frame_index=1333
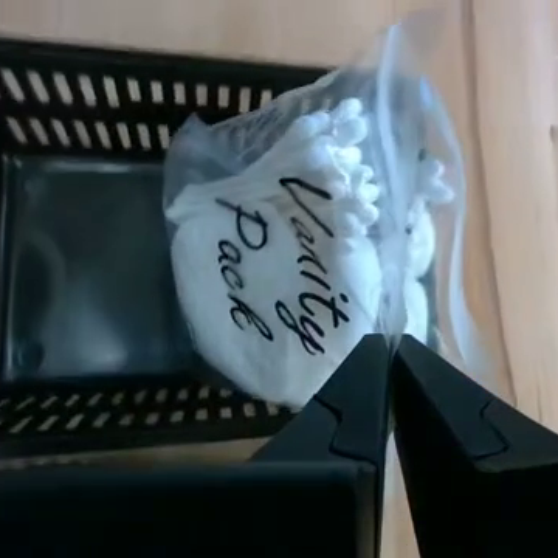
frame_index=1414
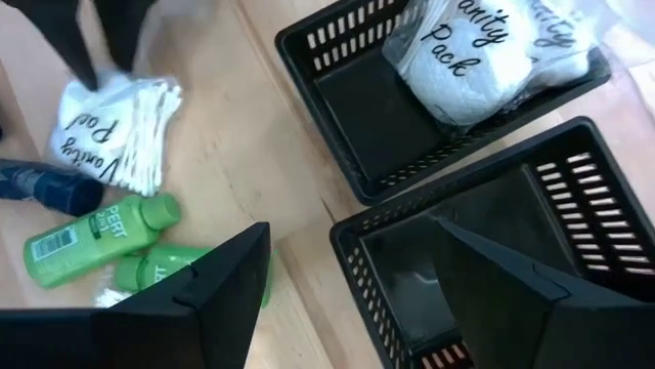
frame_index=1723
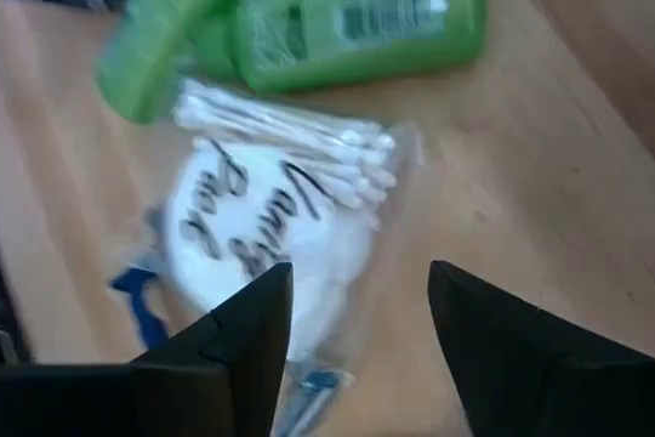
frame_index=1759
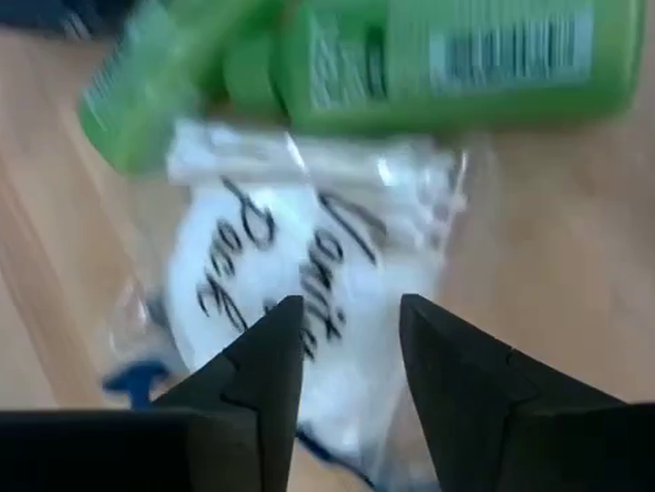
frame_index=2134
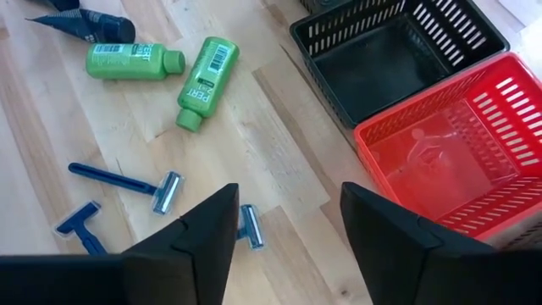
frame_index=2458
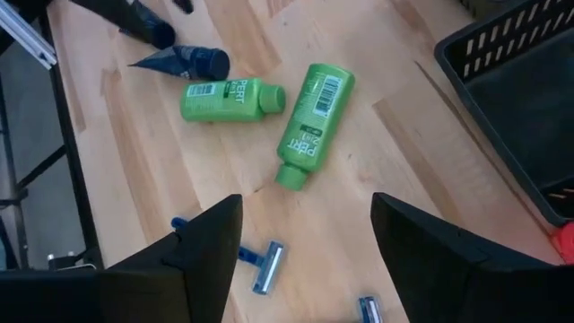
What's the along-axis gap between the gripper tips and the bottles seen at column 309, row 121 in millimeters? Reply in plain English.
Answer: It's 118 mm.
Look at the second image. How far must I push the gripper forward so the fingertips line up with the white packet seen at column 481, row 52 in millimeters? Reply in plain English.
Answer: 93 mm in the pointing direction.
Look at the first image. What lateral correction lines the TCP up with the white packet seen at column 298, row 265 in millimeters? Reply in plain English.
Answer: Something like 23 mm left.
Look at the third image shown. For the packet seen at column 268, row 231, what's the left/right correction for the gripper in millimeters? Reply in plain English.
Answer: My estimate is 32 mm left.
